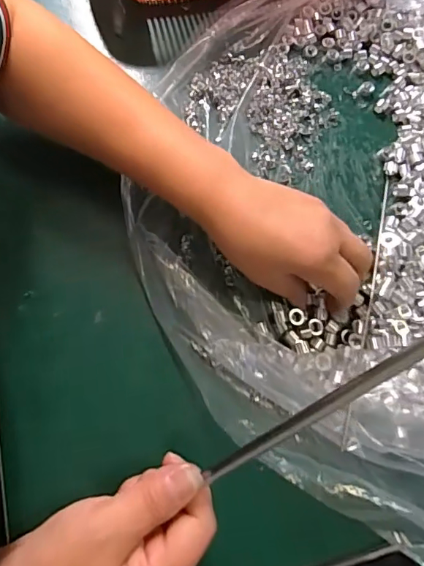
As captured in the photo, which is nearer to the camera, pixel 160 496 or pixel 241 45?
pixel 160 496

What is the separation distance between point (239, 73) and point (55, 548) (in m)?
0.371

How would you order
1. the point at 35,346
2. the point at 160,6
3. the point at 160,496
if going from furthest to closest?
the point at 160,6 → the point at 35,346 → the point at 160,496

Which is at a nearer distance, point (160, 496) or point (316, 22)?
point (160, 496)

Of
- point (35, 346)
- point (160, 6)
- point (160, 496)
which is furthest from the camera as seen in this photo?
point (160, 6)

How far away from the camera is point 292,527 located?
415 millimetres

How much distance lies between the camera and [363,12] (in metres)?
0.419

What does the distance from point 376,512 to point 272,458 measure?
0.072m

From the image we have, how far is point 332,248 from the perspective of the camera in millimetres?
326

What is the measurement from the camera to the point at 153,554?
304mm

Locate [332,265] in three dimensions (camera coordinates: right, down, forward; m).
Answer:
(0.080, -0.018, 0.327)

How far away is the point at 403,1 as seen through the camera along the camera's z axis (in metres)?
0.409

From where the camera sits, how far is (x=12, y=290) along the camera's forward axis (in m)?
0.377

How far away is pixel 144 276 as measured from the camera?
0.379 m

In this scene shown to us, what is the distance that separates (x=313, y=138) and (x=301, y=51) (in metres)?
0.092

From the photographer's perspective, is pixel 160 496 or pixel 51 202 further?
pixel 51 202

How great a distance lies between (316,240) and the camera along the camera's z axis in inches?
12.70

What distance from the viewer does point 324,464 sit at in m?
0.377

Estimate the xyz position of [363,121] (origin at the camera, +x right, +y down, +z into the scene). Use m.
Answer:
(0.144, -0.160, 0.427)

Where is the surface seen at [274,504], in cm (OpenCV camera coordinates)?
(4.7, 16.1, 43.1)

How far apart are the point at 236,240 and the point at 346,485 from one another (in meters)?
0.179

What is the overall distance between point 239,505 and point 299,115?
33.0 cm

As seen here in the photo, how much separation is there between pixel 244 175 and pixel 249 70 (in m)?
0.142
